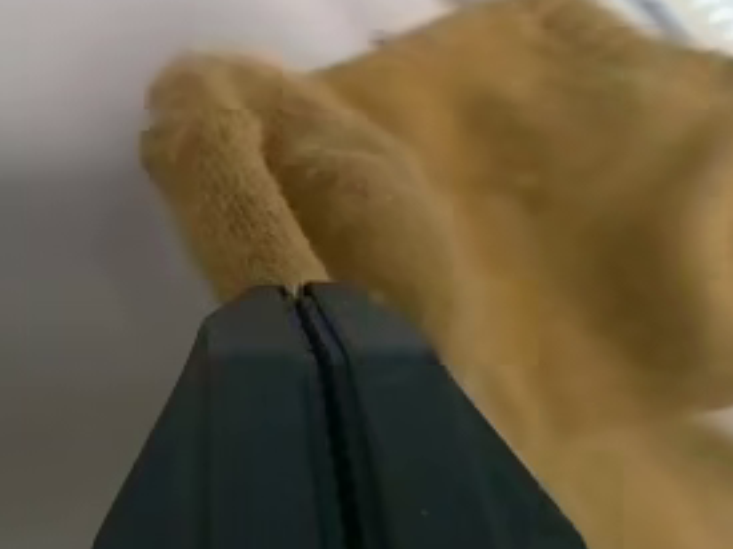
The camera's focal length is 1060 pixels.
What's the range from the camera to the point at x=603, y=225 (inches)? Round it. 8in.
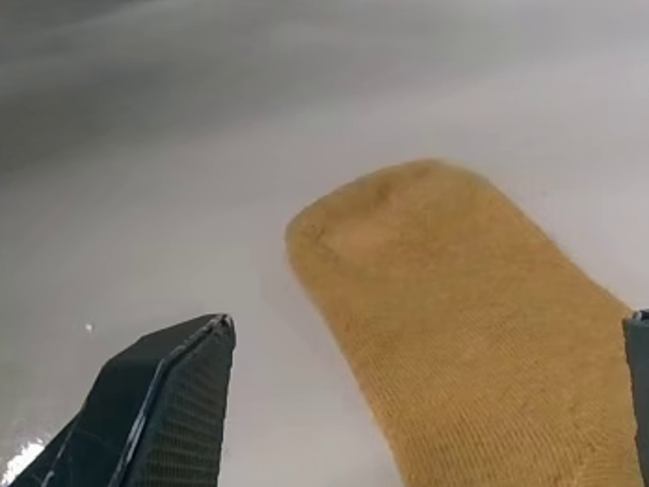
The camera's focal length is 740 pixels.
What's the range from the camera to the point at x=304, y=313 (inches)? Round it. 8in.
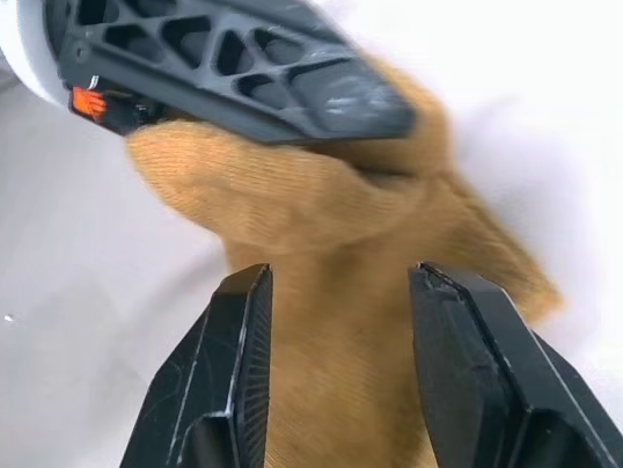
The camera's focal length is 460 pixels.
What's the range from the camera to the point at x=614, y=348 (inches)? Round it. 5in.
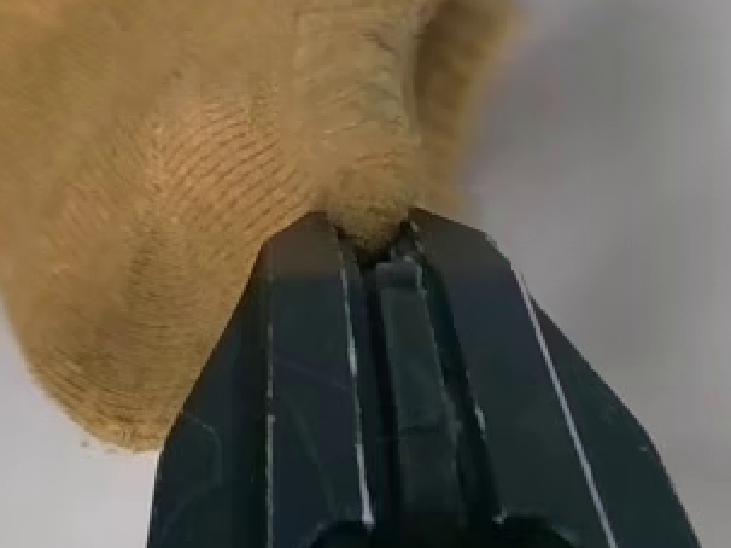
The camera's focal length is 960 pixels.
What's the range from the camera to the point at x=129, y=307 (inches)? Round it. 5in.
